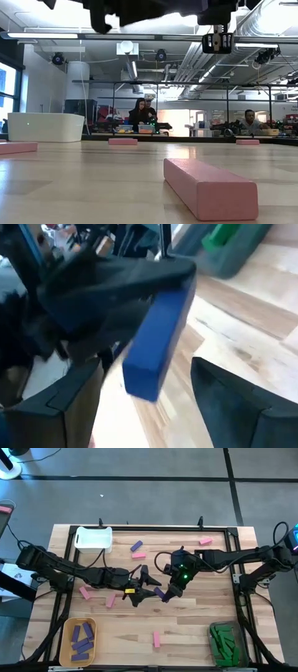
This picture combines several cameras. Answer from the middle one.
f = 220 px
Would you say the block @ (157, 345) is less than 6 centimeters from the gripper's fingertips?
Yes.
